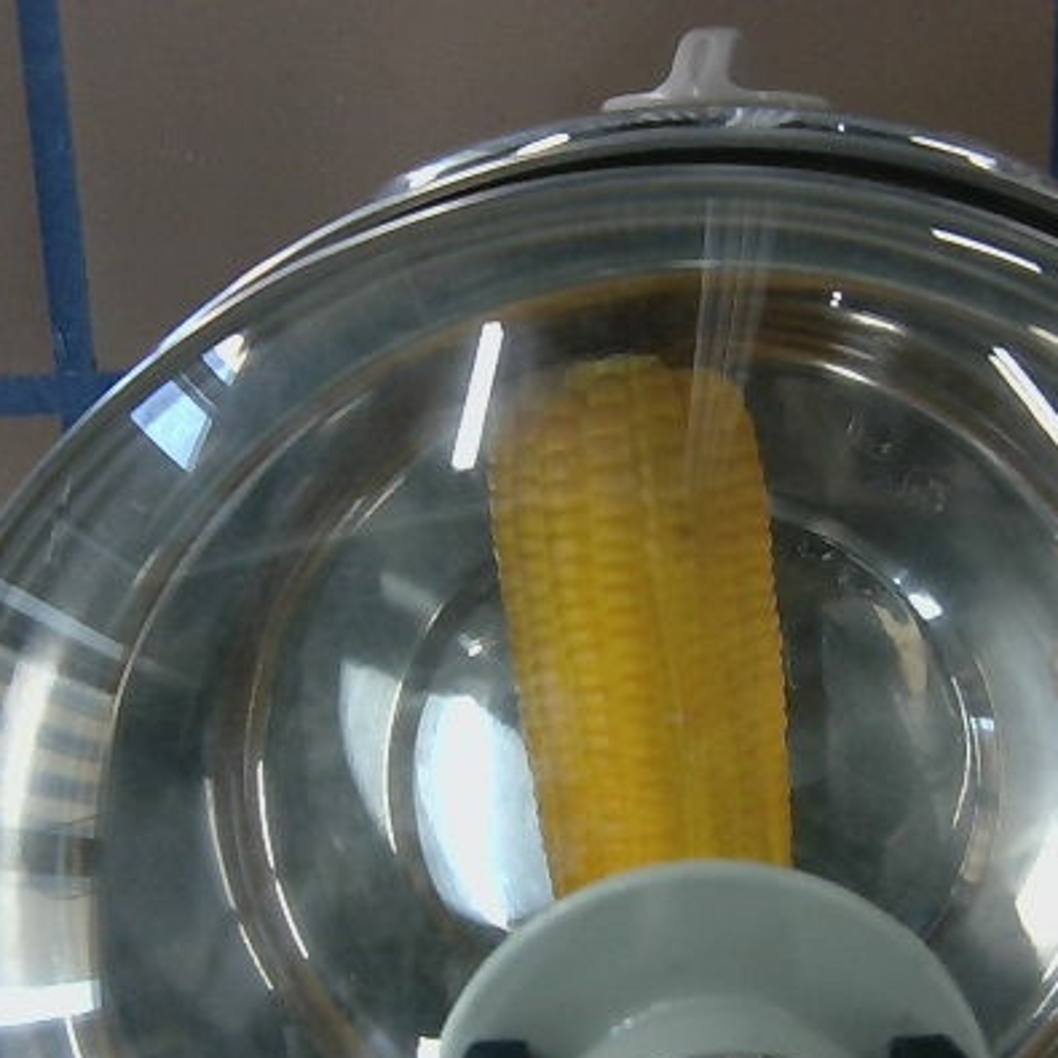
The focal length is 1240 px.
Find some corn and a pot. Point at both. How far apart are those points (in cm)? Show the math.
Corn: at (628, 496), depth ≈ 21.1 cm
Pot: at (212, 815), depth ≈ 23.5 cm
Gap in the image plane ≈ 9.8 cm
Depth gap = 23.5 − 21.1 = 2.4 cm
Distance = √(gap in the image plane² + depth gap²) = √(9.8² + 2.4²) = 10.1 cm
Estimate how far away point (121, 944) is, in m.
0.21
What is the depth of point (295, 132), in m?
0.29
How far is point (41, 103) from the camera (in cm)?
29.1
